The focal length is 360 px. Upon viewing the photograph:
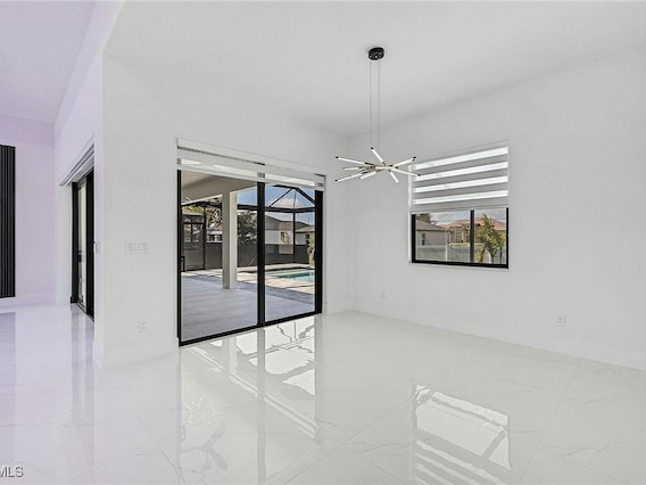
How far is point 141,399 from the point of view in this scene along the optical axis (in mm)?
2663

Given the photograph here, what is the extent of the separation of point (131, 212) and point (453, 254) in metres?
3.96

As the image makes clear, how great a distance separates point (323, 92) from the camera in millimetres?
4309

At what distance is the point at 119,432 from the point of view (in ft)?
7.21

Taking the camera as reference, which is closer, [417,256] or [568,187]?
[568,187]

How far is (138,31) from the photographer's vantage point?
2915 mm

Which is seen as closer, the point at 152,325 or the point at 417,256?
the point at 152,325

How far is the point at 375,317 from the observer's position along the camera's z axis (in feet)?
18.1

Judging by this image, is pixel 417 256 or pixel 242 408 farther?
pixel 417 256

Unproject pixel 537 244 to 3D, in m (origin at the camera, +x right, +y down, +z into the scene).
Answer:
(2.38, 0.02, 4.07)

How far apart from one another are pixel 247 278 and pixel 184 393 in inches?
87.9

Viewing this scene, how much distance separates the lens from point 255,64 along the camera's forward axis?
3.57 metres

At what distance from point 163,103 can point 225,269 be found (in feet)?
7.37

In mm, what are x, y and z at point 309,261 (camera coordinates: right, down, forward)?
(-221, 306, 5785)

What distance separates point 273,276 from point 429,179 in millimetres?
2602

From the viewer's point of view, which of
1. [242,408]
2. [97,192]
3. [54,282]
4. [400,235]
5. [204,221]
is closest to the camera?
[242,408]

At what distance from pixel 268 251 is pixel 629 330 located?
13.3 feet

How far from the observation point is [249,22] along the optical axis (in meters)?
2.89

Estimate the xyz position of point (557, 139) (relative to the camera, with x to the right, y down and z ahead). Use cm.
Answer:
(250, -110, 391)

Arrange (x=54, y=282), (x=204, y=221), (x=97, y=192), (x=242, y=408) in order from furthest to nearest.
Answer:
(x=54, y=282)
(x=204, y=221)
(x=97, y=192)
(x=242, y=408)

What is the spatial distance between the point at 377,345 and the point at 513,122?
303cm

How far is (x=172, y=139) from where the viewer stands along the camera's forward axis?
3.83 meters

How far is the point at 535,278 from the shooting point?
4.09 meters
